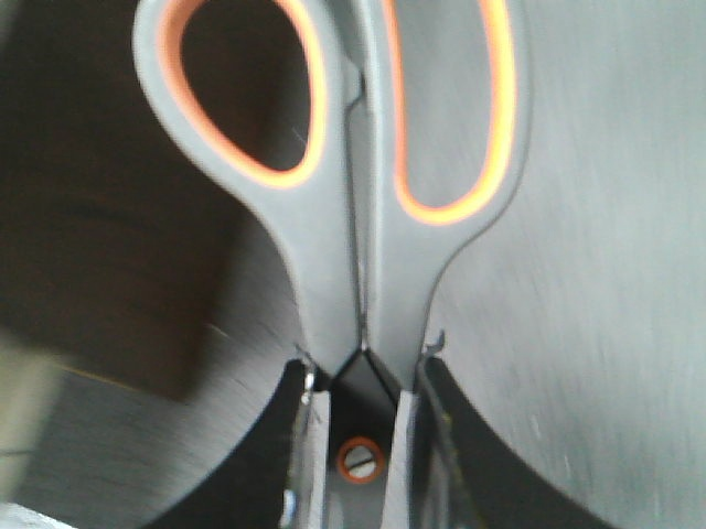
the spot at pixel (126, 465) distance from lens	0.297 metres
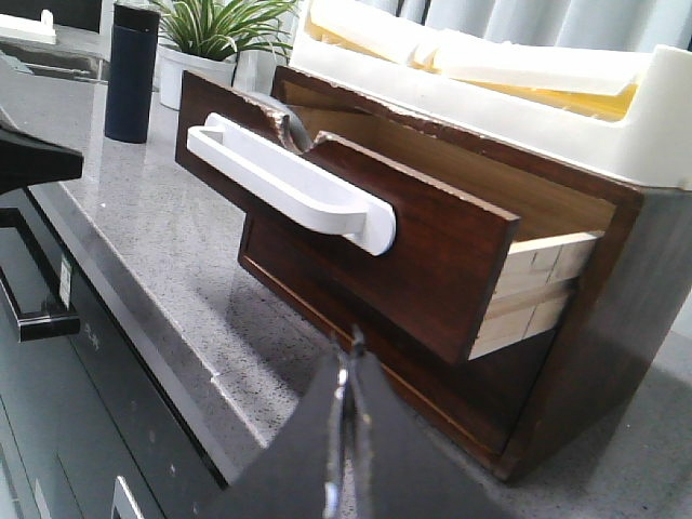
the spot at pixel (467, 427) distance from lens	0.374 metres
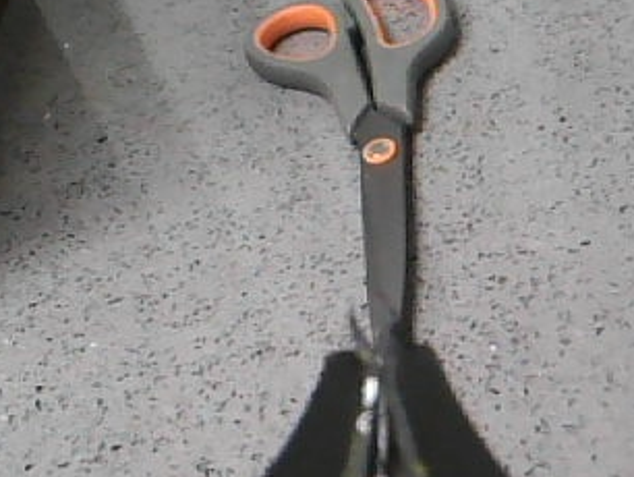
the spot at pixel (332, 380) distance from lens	0.103 metres
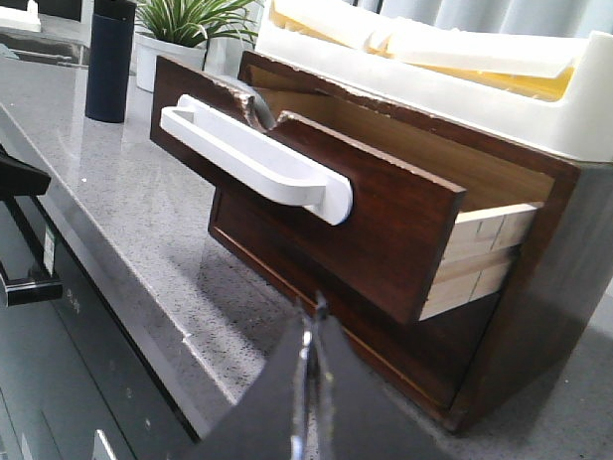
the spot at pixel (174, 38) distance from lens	1.183 metres
